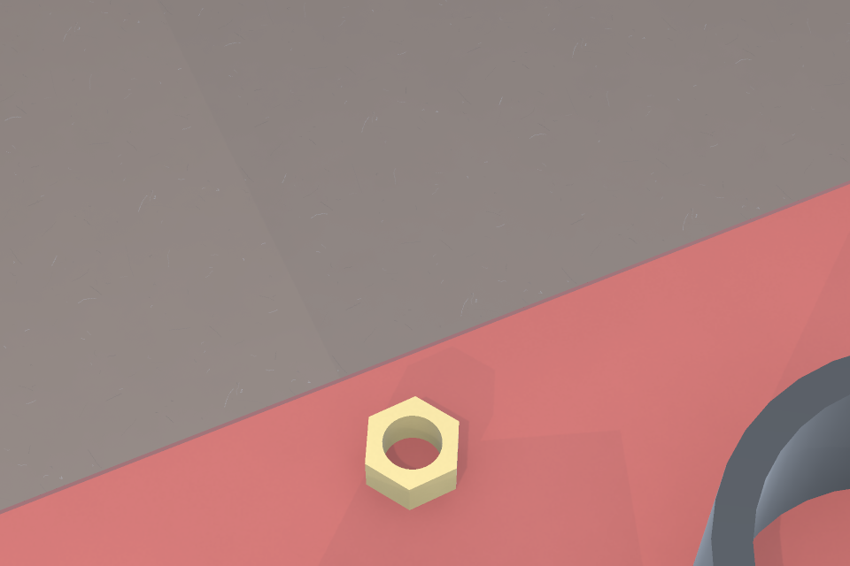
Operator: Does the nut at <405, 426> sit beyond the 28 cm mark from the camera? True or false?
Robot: true
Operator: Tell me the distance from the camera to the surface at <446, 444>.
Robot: 36.7 cm
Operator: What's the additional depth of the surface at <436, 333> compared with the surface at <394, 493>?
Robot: 104.9 cm
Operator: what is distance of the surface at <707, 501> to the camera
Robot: 37.1 cm
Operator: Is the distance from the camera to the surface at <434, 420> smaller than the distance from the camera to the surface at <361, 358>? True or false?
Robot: true
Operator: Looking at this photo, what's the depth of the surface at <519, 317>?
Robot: 39.6 cm
